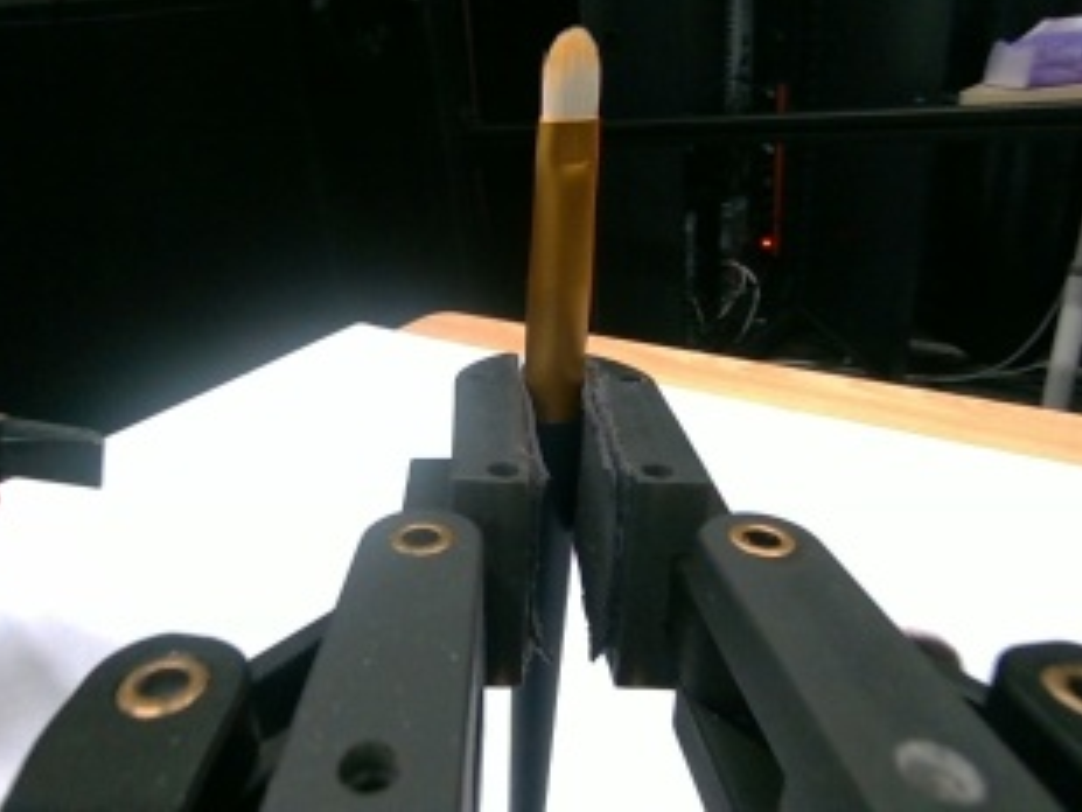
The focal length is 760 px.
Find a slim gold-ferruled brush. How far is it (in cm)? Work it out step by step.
Pixel: (562, 236)
Endpoints: (551, 422), (575, 31)
Size in pixels = √((575 - 551)² + (422 - 31)²) = 392 px
True size ≈ 4.8 cm
Depth = focal length × true size / size in pixels = 760 × 4.8 / 392 = 9.3 cm
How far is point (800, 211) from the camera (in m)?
1.955
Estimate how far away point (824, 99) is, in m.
1.790
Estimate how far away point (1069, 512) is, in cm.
32.6
